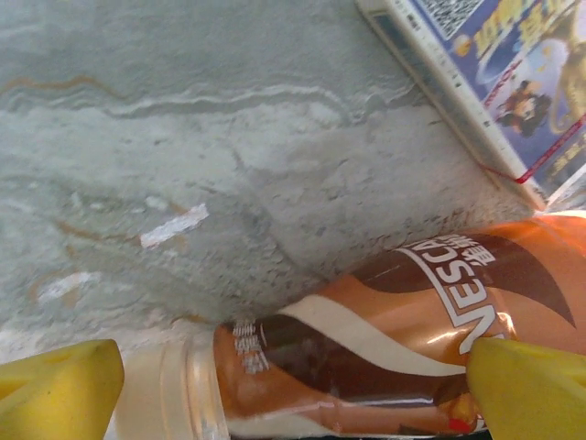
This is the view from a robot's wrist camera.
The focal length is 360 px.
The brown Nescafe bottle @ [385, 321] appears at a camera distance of 9 cm.
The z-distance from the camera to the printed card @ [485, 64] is 9 cm.
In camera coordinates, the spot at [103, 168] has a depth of 9 cm.
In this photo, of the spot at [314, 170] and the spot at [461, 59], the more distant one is the spot at [314, 170].
